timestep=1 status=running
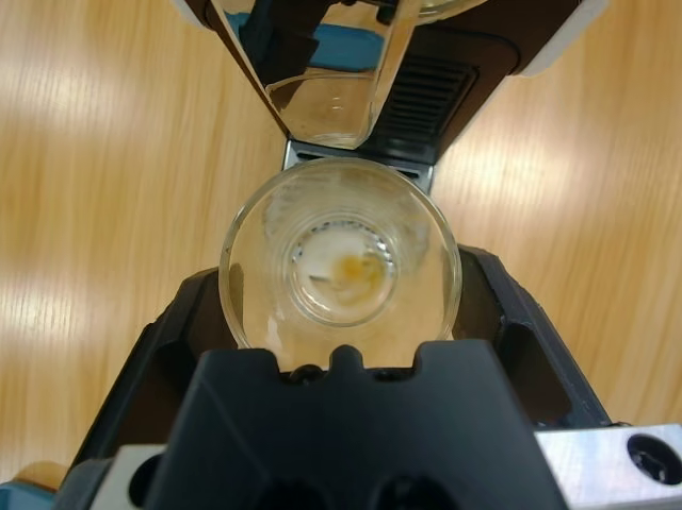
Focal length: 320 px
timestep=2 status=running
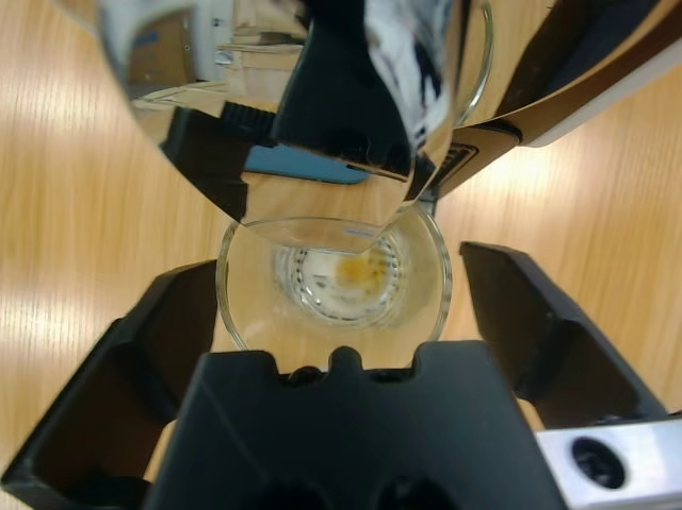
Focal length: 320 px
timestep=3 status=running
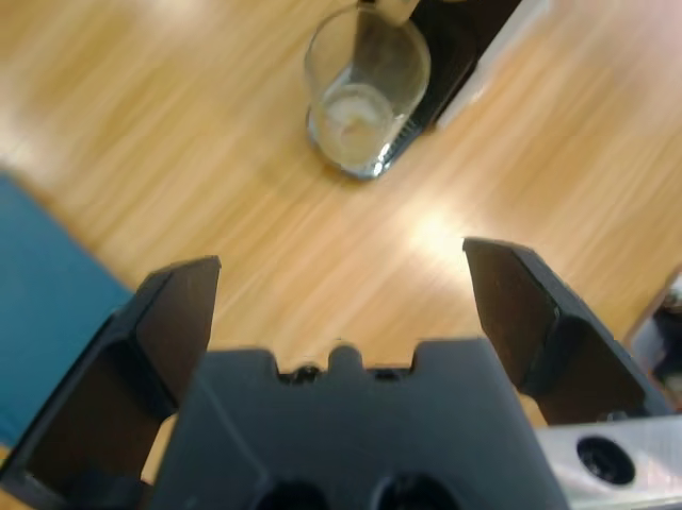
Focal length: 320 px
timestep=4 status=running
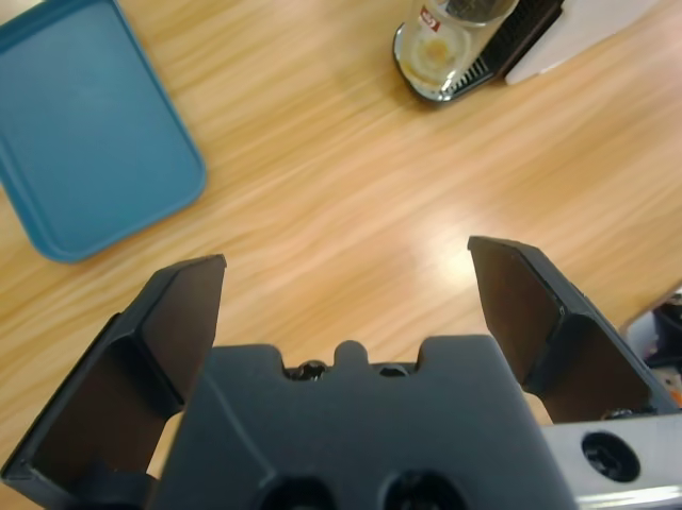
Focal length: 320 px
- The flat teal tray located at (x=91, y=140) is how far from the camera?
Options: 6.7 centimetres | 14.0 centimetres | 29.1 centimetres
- 29.1 centimetres
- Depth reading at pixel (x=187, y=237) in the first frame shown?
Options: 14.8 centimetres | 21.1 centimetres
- 21.1 centimetres
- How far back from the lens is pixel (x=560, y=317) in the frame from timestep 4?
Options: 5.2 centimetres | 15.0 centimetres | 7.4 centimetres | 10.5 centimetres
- 7.4 centimetres
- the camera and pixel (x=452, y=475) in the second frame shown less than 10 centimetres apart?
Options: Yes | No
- Yes
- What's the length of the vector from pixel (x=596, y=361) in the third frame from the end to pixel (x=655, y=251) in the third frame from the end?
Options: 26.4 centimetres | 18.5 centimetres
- 18.5 centimetres
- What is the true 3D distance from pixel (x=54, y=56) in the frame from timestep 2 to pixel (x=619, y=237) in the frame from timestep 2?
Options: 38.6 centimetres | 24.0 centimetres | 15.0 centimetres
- 38.6 centimetres
